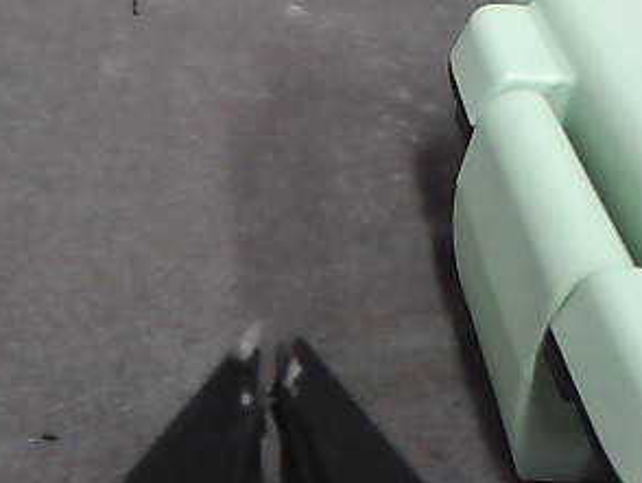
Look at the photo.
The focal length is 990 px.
[request] what depth is the spot at (263,377) at
[reply] 0.108 m
[request] What is the distance between the camera and the spot at (204,239)?
[reply] 0.325 m
[request] What's the camera depth reading for the spot at (215,53)?
[reply] 0.421 m
